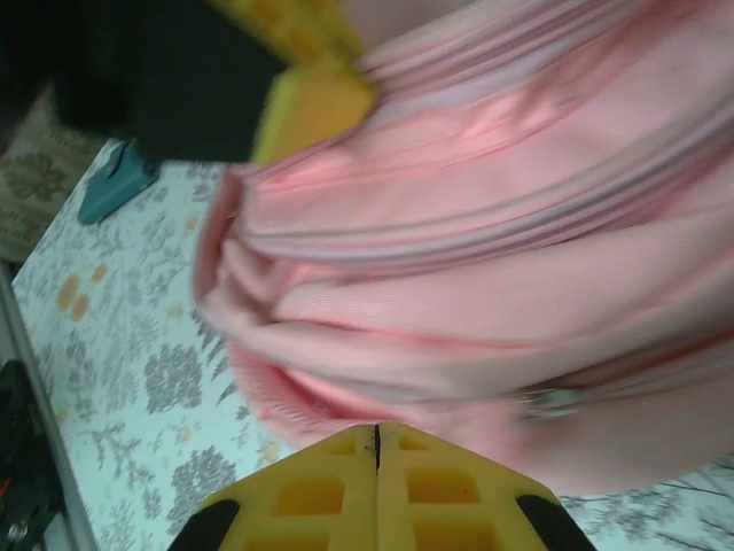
### At what distance from the camera does the surface at x=489, y=96 appear, in inches? A rough figure will do.
5

### Does the gap between the lens and the surface at x=153, y=131 exceed 9.4 in?
no

### The surface at x=208, y=260 from the surface at x=513, y=302, distance, in inches? A rough figure will do.
7

### Tell me the distance from the viewpoint to the surface at x=513, y=302. Measure in inches. A rough figure will do.
4

